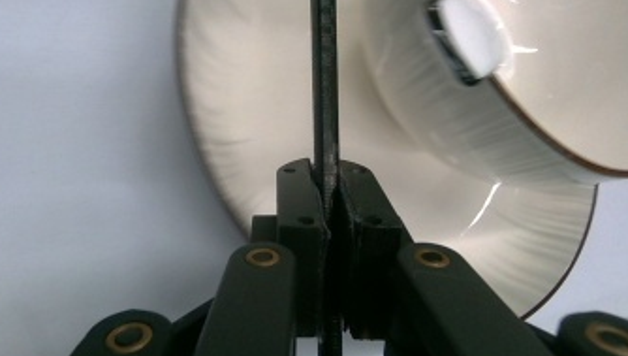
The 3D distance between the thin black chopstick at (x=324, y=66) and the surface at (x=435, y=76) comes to 3 cm.
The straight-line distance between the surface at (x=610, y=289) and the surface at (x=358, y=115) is 17 cm.
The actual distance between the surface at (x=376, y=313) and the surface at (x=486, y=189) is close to 12 cm.
